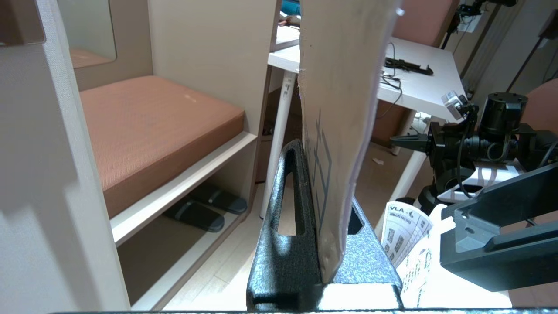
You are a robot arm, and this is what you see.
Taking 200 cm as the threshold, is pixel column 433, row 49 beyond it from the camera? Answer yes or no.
No.
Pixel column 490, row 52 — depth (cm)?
Around 281.6 cm.
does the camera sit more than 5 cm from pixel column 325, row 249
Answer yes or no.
Yes.
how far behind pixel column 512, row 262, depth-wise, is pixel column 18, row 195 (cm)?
Around 5.5 cm.
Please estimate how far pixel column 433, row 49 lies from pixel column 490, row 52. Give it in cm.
Around 195.2 cm.
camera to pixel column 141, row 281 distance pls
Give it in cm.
Around 89.0 cm.
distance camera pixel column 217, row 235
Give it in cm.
Around 108.7 cm.
